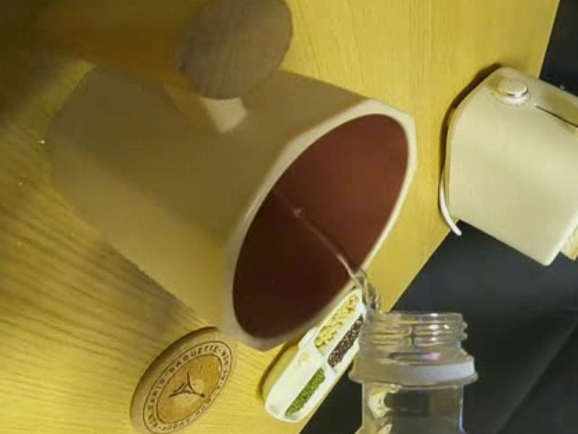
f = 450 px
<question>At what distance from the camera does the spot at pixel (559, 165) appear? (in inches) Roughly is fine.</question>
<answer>14 in</answer>
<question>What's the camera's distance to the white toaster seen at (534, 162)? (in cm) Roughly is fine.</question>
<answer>37 cm</answer>
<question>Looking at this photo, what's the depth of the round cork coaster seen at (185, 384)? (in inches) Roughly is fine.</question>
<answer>10 in</answer>
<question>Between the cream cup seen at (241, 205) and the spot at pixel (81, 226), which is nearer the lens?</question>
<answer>the cream cup seen at (241, 205)</answer>
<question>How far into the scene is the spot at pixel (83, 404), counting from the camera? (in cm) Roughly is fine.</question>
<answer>20 cm</answer>
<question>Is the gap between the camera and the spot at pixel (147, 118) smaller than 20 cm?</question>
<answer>yes</answer>
